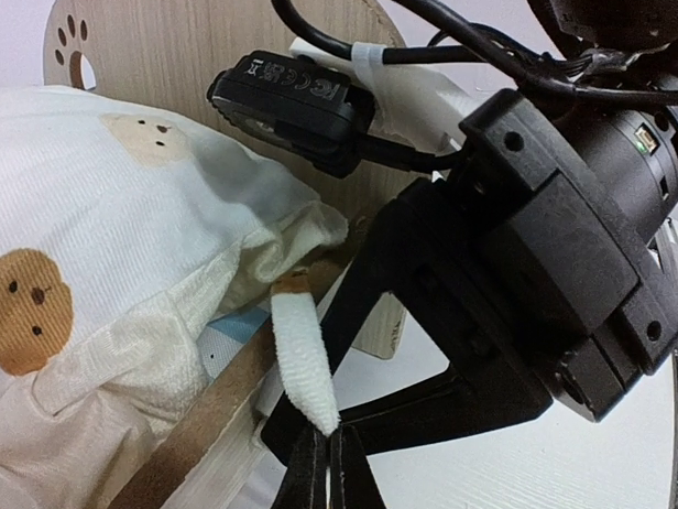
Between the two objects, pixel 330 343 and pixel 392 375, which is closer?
pixel 330 343

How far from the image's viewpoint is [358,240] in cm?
16.2

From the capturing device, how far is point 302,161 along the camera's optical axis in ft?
0.61

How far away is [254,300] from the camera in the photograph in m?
0.15

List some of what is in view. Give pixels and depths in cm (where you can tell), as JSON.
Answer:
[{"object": "light wooden bed rail", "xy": [206, 417], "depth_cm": 9.6}, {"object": "white cloth tie", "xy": [302, 368]}]

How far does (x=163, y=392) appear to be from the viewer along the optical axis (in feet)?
0.34

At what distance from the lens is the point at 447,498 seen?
178 millimetres

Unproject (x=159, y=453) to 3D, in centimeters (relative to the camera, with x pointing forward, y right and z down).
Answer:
(8.5, -4.9, 5.5)

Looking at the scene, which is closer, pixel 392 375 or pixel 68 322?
pixel 68 322

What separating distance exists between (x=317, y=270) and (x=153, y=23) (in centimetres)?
18.3

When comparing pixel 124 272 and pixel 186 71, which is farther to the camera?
pixel 186 71

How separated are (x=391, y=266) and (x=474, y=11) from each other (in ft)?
1.48

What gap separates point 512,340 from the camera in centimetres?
7.8

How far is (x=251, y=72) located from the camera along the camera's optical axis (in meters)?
0.10

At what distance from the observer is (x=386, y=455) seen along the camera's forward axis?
201mm

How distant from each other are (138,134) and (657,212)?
0.576ft

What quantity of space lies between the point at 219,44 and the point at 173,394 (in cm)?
17.0

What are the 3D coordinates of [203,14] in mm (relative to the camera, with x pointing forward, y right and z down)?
(163, -73, -128)
